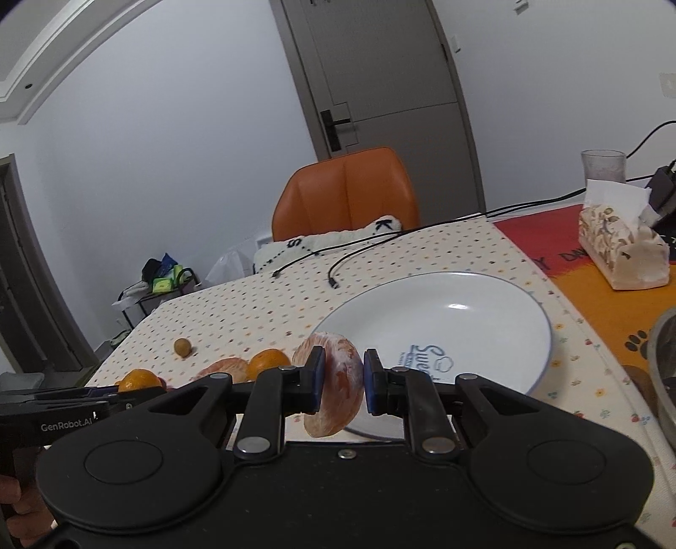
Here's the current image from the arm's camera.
Q1. Which one is closer to the lens, point [190, 276] or point [238, 33], in this image?
A1. point [238, 33]

Q2. What's the as-the-crow-flies distance from point [190, 276] to point [238, 33]? Report lengths in feet. Leave out the unit.
A2. 5

Q3. Where along the depth axis is point [508, 179], counting from the camera? Report lengths in feet. Leave out the unit.
A3. 4

Q4. Which one is farther, camera-wise: point [82, 298] or point [146, 68]?
A4. point [82, 298]

